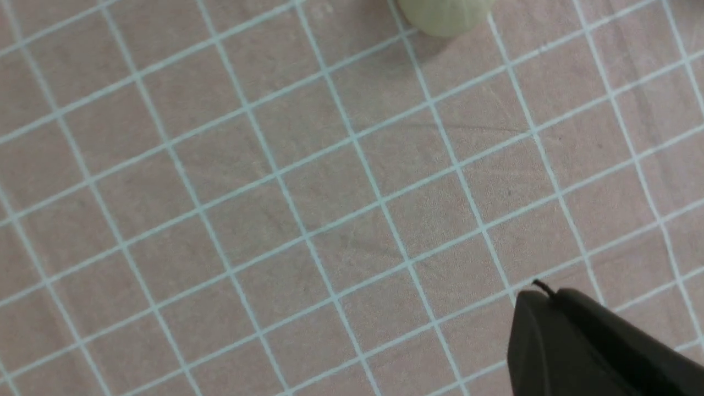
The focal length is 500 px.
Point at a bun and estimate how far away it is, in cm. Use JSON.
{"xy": [443, 16], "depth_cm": 28.6}
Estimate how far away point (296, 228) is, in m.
0.290
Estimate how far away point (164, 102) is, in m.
0.279
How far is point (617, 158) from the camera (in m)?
0.301
